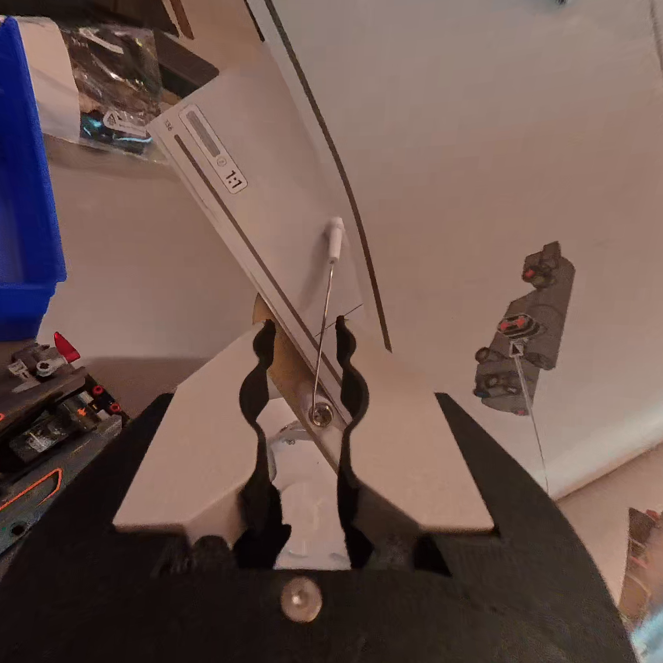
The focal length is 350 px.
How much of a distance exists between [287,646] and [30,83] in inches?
13.26

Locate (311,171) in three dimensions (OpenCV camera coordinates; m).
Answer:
(-0.010, -0.071, 0.165)

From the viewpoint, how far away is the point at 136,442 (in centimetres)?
7.4

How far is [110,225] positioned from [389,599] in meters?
0.387

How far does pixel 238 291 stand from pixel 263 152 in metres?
0.244

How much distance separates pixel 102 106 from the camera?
324 millimetres

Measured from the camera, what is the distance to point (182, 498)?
0.205ft

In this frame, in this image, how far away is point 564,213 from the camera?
4.66 inches

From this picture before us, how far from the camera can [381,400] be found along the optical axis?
9.1 centimetres

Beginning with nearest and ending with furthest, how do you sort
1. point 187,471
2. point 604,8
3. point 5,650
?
point 5,650
point 187,471
point 604,8

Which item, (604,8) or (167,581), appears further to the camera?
(604,8)

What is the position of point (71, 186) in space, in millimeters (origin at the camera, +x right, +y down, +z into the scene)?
(-247, -135, 325)

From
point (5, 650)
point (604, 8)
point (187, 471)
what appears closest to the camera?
point (5, 650)

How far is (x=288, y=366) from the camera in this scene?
0.176 meters

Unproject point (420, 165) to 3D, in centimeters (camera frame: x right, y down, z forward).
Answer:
(2.6, -5.0, 11.4)

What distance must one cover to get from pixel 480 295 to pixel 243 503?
0.101 m

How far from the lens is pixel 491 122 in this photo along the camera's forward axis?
11.2 cm

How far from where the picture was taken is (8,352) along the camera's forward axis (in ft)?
0.772

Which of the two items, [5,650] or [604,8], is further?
[604,8]

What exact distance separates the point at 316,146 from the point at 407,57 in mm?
34

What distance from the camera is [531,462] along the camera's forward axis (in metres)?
0.146

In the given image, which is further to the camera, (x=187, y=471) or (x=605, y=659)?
(x=187, y=471)

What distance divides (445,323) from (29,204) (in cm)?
28.7
